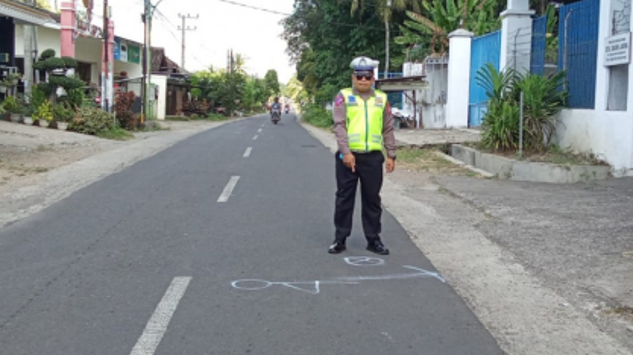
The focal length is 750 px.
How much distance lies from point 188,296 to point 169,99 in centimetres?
4810

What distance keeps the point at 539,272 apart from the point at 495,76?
29.2 ft

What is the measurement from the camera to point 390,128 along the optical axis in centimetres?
710

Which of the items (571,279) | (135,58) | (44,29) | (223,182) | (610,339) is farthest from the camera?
(135,58)

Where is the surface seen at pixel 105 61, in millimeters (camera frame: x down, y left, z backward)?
(-4304, 7788, -28098)

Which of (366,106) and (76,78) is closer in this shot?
(366,106)

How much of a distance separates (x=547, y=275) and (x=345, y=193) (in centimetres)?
195

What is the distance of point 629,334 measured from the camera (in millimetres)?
4976

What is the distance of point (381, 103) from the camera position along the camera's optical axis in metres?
6.97

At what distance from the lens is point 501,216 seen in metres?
9.32

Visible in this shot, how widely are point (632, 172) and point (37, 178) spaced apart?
9.75 metres

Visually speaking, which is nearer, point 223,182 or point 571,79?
point 223,182

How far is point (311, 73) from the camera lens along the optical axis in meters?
45.4

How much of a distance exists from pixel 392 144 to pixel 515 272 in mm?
1620

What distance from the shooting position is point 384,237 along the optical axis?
7914 mm

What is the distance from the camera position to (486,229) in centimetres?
853

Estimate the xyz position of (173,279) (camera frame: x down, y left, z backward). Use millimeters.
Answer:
(814, 1133, -6085)

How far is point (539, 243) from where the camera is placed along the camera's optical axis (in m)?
7.75

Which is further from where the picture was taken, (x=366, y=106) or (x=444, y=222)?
(x=444, y=222)

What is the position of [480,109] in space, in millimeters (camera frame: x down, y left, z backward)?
(-1924, -4672, -21191)

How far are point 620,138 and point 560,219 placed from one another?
3498 millimetres

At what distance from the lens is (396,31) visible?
3819 cm

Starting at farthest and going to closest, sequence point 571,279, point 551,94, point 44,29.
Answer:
point 44,29
point 551,94
point 571,279
